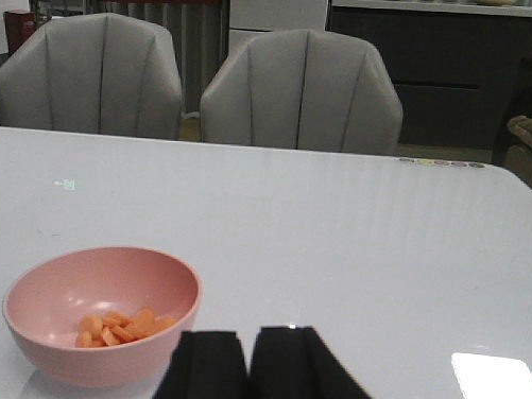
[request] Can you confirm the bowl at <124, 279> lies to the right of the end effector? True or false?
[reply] false
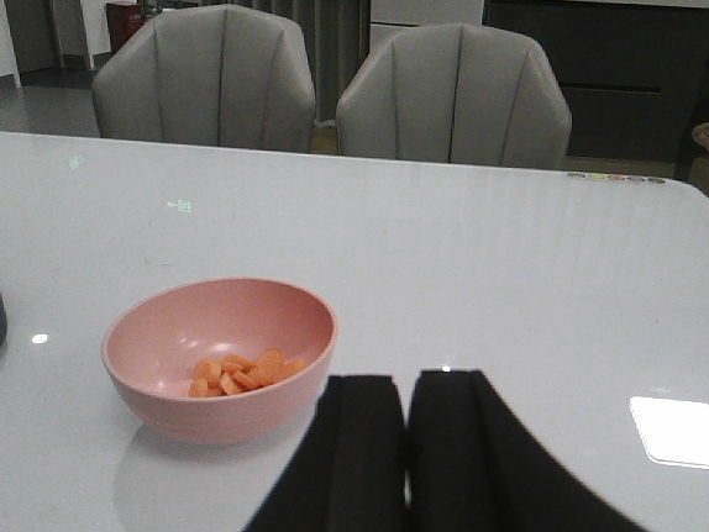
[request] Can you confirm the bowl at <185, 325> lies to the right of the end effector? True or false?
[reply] false
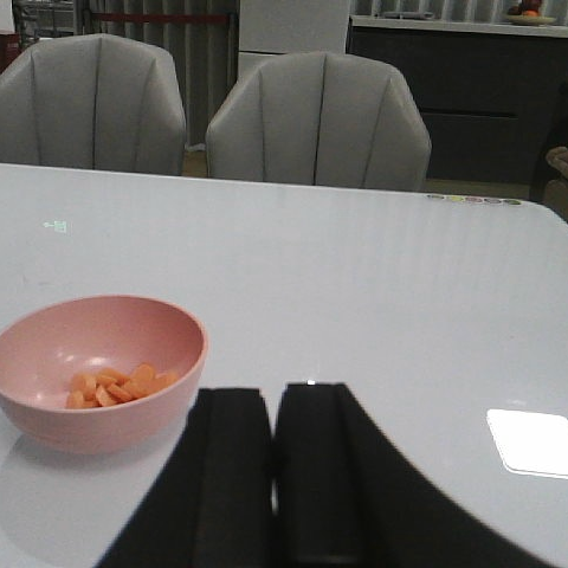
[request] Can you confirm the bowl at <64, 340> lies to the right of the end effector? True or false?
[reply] false
